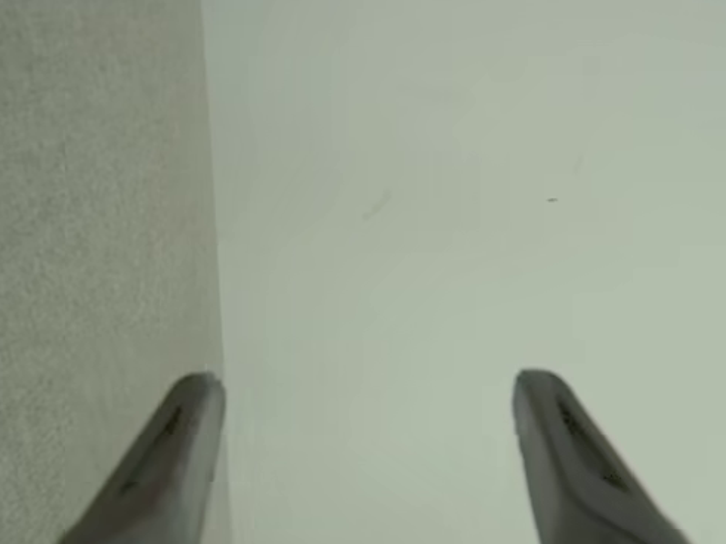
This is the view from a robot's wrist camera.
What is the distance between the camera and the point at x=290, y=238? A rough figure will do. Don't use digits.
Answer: twenty-six inches
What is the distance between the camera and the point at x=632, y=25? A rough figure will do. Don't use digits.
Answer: twenty-two inches
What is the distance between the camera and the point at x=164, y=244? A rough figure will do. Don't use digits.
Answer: eleven inches
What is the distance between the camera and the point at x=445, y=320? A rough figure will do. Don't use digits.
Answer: twenty-seven inches
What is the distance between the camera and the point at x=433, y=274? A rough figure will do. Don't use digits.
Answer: twenty-six inches
